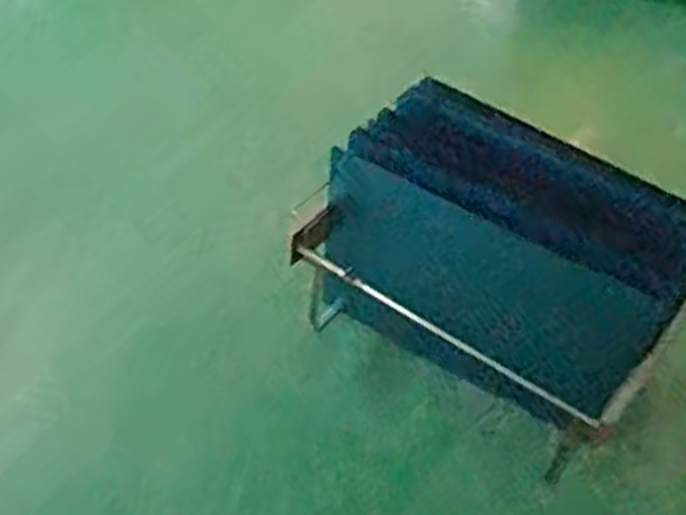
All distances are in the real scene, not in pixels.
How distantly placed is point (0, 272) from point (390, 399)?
3.120ft

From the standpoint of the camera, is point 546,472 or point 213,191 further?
point 213,191

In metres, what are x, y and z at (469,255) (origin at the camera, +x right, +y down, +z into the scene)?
(0.251, -0.005, 1.809)

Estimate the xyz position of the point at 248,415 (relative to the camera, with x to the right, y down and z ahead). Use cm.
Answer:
(-19.1, 31.9, 184.8)

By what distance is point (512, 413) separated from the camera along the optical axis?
179.8 centimetres

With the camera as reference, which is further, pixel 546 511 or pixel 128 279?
pixel 128 279

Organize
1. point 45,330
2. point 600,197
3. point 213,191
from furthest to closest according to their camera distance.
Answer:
1. point 213,191
2. point 45,330
3. point 600,197

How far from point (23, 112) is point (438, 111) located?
3.442 feet

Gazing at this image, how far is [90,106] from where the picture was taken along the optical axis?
2265 mm

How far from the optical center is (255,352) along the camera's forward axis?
1.934 metres

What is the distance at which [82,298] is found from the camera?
2.037 m

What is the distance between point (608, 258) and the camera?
1.683 metres

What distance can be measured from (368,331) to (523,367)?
328 millimetres

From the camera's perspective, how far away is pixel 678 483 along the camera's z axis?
2049 millimetres

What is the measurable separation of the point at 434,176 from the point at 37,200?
953 millimetres

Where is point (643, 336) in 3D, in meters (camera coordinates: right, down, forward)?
(0.533, 0.140, 1.616)

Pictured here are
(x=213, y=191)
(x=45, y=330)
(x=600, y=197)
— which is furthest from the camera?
(x=213, y=191)

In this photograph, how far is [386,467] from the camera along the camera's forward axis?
1771 millimetres

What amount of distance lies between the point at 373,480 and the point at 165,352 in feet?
1.780

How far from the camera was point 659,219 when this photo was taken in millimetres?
1672

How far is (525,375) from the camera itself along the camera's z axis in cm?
171.7

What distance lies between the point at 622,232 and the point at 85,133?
128.5 centimetres
